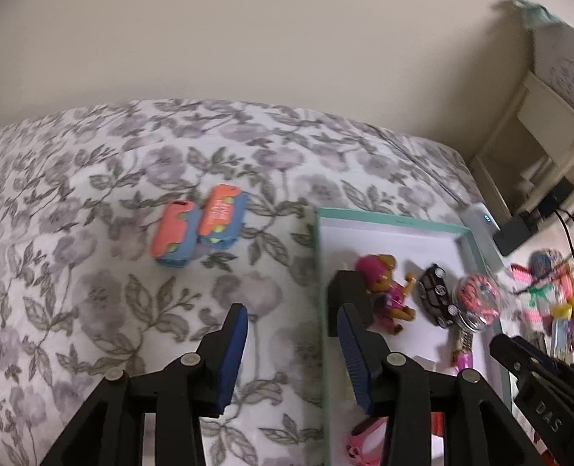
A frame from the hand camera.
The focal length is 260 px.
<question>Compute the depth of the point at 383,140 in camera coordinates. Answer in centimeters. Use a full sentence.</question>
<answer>The range from the camera to the point at 383,140 is 43.1 centimetres.</answer>
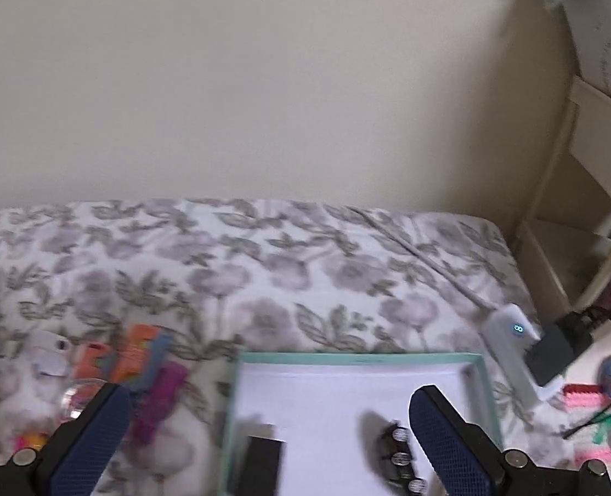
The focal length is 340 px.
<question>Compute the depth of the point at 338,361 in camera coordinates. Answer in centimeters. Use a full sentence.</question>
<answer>The range from the camera to the point at 338,361 is 27.9 centimetres.</answer>
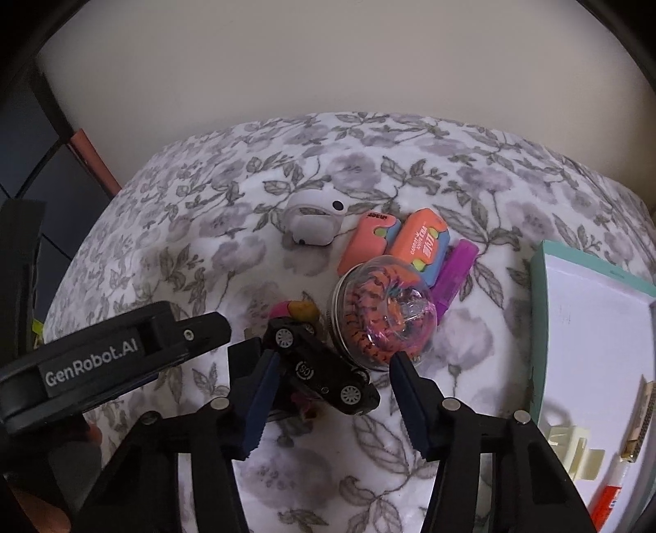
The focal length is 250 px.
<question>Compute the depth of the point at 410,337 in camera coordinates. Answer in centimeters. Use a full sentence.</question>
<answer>The range from the camera to the point at 410,337 is 13.9 centimetres.</answer>
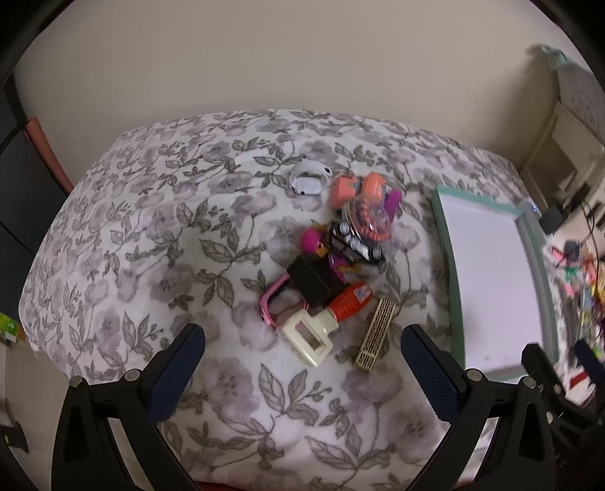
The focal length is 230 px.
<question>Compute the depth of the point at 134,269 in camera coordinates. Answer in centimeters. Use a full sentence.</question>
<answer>The range from the camera to the point at 134,269 is 26.9 centimetres.</answer>
